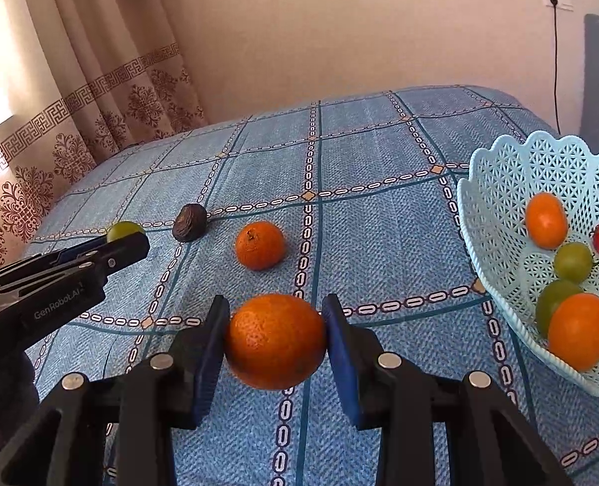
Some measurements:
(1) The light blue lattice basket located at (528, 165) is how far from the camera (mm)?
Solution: The camera is 191 millimetres from the light blue lattice basket located at (528, 165).
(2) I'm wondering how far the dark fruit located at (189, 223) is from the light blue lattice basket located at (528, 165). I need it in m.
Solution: Just about 0.303 metres.
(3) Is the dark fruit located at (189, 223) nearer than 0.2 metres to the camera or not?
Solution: No.
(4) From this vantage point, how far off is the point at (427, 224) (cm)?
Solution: 23.1 centimetres from the camera.
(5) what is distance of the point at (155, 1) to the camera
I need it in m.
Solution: Estimated at 0.747 metres.
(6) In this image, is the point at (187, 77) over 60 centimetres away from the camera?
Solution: Yes.
